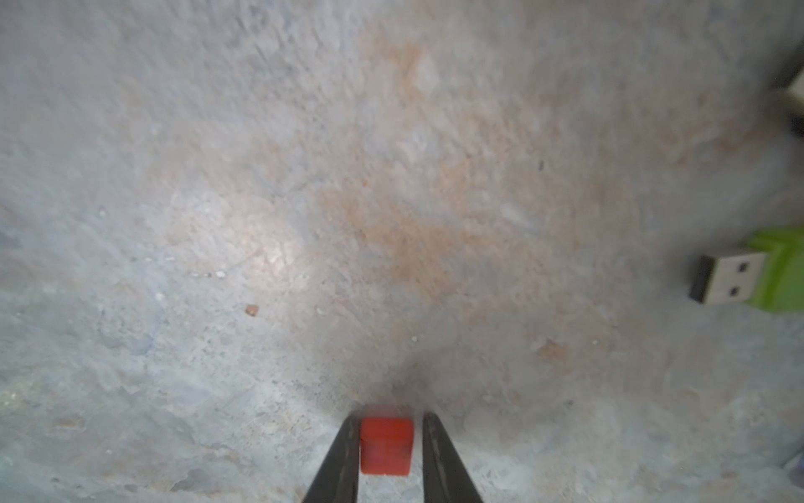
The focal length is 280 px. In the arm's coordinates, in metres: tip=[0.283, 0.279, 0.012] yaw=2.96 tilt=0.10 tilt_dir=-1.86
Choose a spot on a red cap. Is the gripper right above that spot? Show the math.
Red cap: pixel (385, 444)
Spot straight below the gripper: (392, 427)
Gap right in the image: about -0.002 m
Gap up in the image: about 0.001 m
Image right, in the arm's axes = (cos(yaw), sin(yaw)) = (cos(2.96), sin(2.96)) = (-0.984, 0.181)
Image up, in the arm's axes = (-sin(yaw), cos(yaw)) = (-0.181, -0.984)
Move = gap right * image right + gap up * image up = -0.002 * (-0.984, 0.181) + 0.001 * (-0.181, -0.984) = (0.002, -0.001) m
Target = tip + move = (0.283, 0.279) + (0.002, -0.001) = (0.285, 0.278) m
Length of the move = sqrt(0.002^2 + (-0.001)^2) = 0.002 m
Lined up (within 0.02 m)? 0.002 < 0.02, so yes
